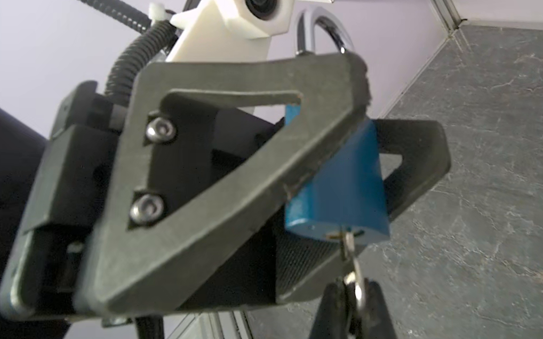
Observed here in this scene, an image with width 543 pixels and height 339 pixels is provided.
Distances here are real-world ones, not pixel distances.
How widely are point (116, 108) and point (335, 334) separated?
100 millimetres

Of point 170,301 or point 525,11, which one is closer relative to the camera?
point 170,301

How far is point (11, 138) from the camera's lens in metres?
0.18

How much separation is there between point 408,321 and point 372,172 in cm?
43.7

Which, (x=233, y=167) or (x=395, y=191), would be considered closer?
(x=395, y=191)

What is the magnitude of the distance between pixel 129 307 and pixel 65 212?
0.103 feet

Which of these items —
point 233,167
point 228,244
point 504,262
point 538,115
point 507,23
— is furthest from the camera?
point 507,23

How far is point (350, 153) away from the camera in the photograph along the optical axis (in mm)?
96

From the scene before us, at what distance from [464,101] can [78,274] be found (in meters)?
0.63

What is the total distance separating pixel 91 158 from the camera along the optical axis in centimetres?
11.9

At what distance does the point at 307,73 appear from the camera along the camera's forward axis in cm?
8.3

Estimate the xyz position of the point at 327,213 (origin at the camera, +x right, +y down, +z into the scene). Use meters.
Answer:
(0.014, 0.010, 0.091)

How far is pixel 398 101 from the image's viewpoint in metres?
0.73

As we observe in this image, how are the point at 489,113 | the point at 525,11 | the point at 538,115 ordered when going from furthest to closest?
the point at 525,11 > the point at 489,113 > the point at 538,115

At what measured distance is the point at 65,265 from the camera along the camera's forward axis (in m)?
0.12

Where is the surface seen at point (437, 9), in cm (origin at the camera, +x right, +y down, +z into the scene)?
(38.7, -34.7, 73.9)

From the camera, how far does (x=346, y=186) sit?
0.09m

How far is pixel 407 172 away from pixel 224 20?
0.10 meters

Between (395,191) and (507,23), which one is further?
(507,23)

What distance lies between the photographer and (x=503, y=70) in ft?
1.83

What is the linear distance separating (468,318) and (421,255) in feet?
0.34

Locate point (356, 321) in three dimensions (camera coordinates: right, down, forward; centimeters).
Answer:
(1.9, 3.0, 8.1)

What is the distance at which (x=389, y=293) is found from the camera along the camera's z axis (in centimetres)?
51.2
